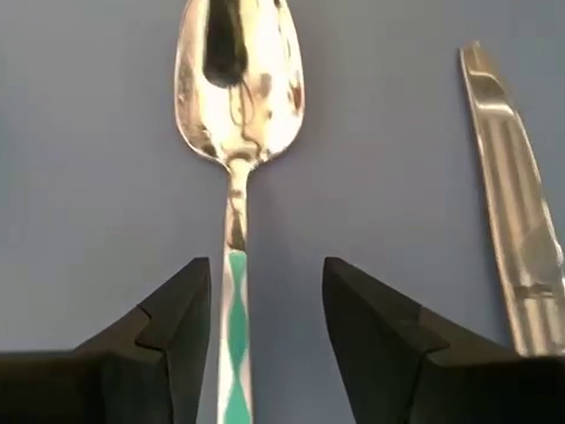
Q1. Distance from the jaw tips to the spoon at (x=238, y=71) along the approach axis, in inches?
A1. 1.2 in.

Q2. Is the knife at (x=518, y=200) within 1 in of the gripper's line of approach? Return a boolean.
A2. False

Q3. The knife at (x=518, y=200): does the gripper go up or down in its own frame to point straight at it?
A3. Up.

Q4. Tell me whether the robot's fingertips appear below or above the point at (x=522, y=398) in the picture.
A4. Above.

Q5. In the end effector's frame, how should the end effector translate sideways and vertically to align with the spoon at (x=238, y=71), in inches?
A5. 0.4 in left, 2.2 in up.

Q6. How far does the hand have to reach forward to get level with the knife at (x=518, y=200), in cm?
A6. 0.7 cm.

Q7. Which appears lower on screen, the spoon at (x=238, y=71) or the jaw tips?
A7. The jaw tips.

